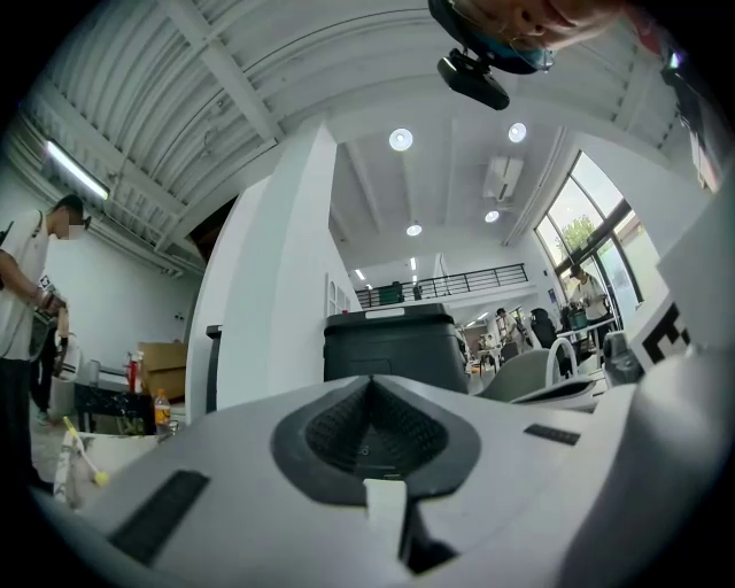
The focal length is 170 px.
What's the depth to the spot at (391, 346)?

0.57 m.

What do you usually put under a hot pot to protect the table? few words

A trivet or heat mat

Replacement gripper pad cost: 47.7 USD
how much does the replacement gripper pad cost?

The replacement gripper pad costs 47.7 USD.

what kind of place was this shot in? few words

Large indoor workspace with high ceiling

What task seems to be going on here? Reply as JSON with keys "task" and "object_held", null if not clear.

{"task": null, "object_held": null}

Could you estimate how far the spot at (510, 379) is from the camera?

Maybe 0.50 m.

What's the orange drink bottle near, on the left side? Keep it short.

Next to a brown cardboard box

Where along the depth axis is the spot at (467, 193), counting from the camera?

Looks like 4.95 m.

